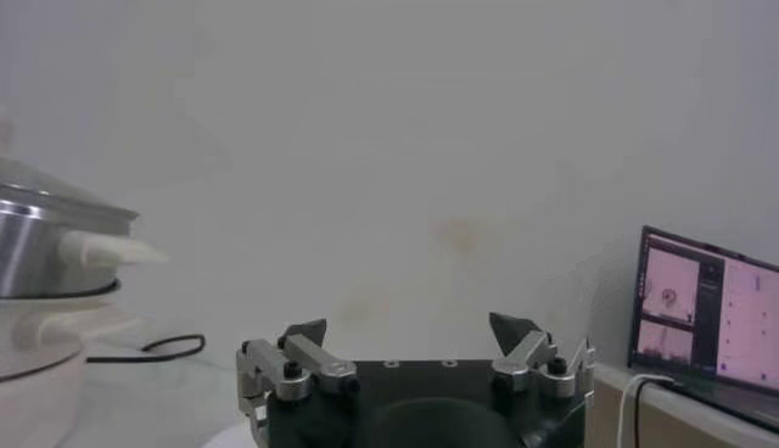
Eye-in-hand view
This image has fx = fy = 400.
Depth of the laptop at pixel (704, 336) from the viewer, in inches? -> 27.6
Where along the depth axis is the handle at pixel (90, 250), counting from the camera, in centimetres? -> 29.2
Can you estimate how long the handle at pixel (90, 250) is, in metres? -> 0.094
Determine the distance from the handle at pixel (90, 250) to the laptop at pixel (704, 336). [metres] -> 0.890
